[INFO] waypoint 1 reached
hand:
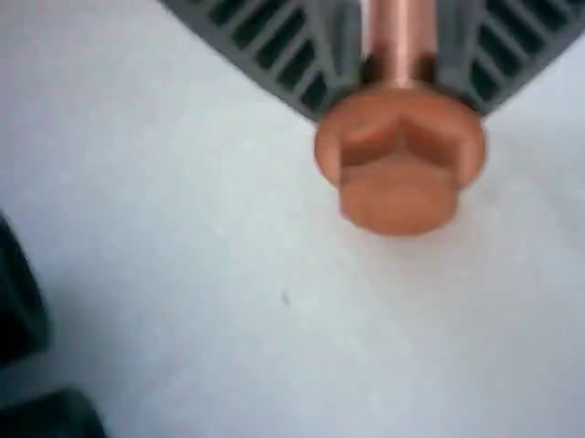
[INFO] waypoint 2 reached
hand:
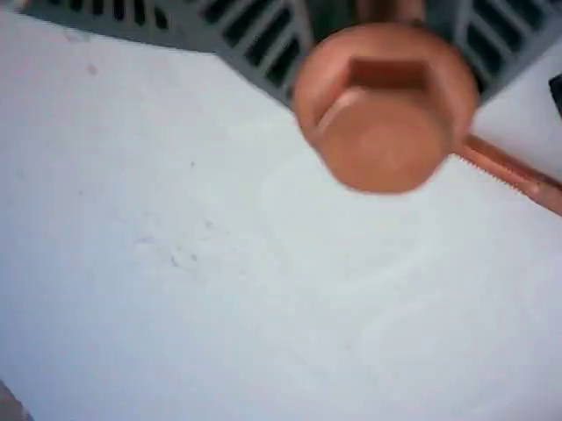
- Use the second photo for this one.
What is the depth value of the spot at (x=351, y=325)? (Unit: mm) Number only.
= 258
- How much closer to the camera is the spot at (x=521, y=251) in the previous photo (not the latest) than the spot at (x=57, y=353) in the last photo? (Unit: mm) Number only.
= 81
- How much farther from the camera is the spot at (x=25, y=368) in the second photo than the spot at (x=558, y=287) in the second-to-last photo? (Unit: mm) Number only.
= 67
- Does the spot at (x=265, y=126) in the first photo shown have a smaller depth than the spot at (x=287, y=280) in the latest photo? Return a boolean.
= true
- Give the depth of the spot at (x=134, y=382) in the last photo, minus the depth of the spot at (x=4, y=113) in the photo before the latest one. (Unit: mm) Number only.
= 109
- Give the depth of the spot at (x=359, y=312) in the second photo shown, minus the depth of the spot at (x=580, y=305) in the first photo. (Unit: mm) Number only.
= 93
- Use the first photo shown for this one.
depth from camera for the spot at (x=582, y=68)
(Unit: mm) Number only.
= 117
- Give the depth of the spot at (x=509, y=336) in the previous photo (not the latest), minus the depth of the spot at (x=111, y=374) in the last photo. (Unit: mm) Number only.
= -60
